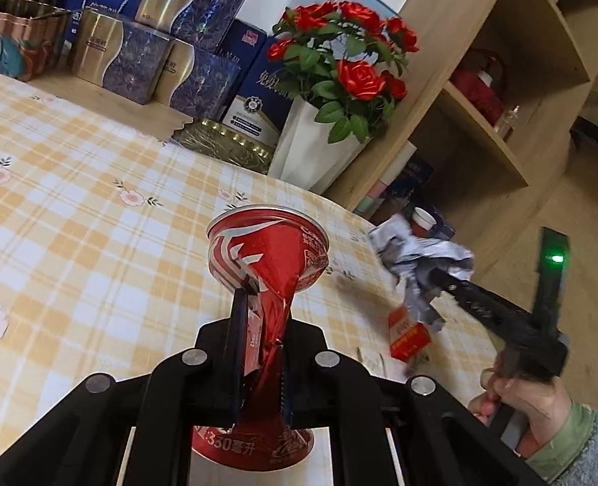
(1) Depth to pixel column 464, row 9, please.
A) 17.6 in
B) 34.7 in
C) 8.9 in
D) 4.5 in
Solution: A
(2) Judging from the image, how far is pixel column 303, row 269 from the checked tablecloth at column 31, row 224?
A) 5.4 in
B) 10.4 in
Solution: B
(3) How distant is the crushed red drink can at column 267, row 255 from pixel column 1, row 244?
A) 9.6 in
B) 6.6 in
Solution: A
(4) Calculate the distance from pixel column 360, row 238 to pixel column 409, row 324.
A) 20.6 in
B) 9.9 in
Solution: B
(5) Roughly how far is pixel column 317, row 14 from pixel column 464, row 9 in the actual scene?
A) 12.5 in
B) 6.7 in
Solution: A
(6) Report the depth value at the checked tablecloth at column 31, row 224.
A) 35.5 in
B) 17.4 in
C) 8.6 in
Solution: C
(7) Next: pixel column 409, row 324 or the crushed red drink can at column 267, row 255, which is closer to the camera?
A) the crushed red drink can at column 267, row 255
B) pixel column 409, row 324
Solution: A
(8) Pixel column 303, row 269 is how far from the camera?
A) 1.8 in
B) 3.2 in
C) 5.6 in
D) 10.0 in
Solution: C
